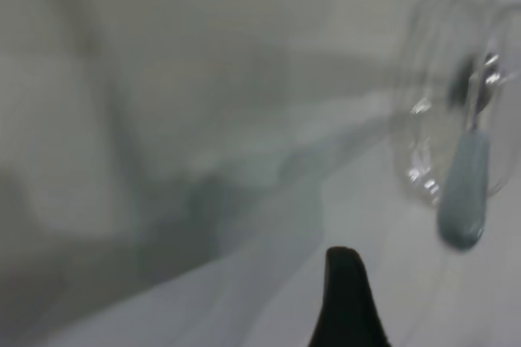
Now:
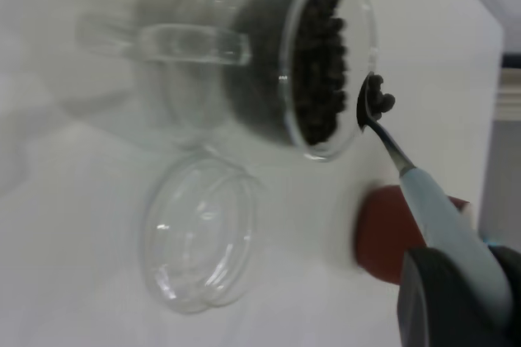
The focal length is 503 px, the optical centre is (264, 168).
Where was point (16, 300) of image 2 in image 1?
[278, 165]
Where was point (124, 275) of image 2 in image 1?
[372, 148]
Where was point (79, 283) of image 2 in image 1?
[334, 151]
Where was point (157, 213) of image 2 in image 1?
[404, 69]
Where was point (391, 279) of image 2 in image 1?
out of view
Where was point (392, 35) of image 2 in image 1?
out of view
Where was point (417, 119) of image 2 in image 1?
out of view
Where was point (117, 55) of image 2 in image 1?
out of view
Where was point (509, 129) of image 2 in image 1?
out of view
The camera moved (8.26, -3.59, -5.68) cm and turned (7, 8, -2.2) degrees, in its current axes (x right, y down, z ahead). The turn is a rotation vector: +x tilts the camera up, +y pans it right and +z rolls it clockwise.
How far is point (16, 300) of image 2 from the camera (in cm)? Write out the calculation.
In image 1: (278, 165)
Lens distortion: small
Corrected for the turn = (278, 165) rotated by (-7, -8, 2.2) degrees = (206, 226)
Shift in x = 206 − 16 = 190 px
Pixels from centre = 206 − 264 = -58 px
Depth = (focal length × move right − pixels from centre × move ahead) / shift = (503 × 8.26 − (-58) × (-5.68)) / 190 = (4154.78 − 329.44) / 190 = 3825.34 / 190 = 20.1 cm
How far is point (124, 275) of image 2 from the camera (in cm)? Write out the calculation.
In image 1: (372, 148)
Lens distortion: small
Corrected for the turn = (372, 148) rotated by (-7, -8, 2.2) degrees = (300, 212)
Shift in x = 300 − 124 = 176 px
Pixels from centre = 300 − 264 = 36 px
Depth = (focal length × move right − pixels from centre × move ahead) / shift = (503 × 8.26 − 36 × (-5.68)) / 176 = (4154.78 − (-204.48)) / 176 = 4359.26 / 176 = 24.8 cm
